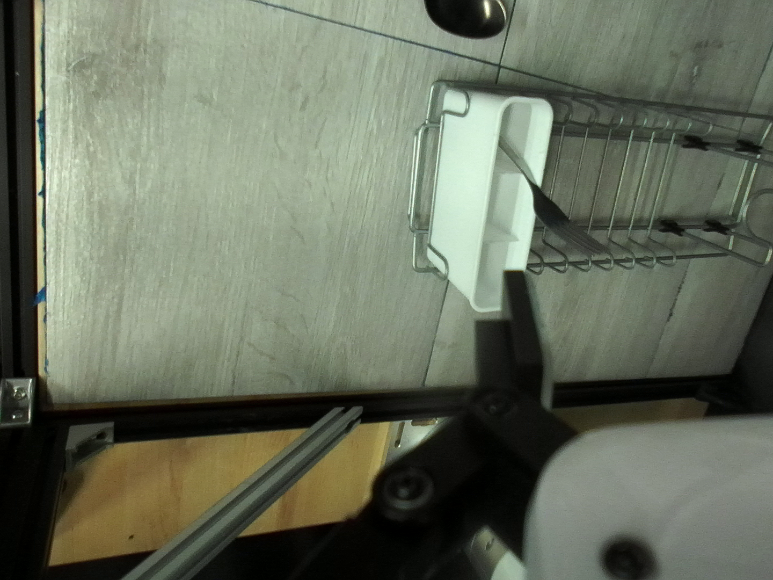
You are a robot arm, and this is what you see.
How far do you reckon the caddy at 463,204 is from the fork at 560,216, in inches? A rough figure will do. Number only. 3
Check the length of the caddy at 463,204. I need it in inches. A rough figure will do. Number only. 6
